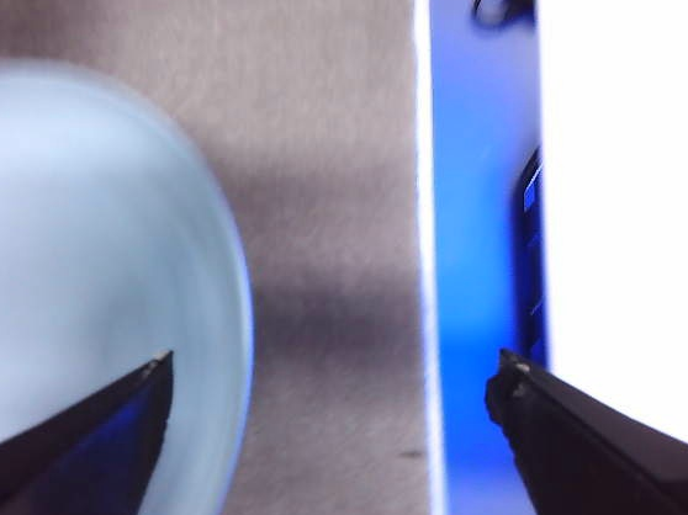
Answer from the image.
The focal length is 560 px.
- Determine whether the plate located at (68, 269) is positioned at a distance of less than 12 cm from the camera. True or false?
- False.
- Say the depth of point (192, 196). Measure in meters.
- Roughly 0.219 m.
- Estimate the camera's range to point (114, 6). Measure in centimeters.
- Looks like 28.7 cm.
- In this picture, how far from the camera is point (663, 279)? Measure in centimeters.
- Around 22.6 cm.
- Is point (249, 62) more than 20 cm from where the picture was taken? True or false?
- True.
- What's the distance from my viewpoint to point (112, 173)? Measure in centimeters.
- 21.9 cm or so.
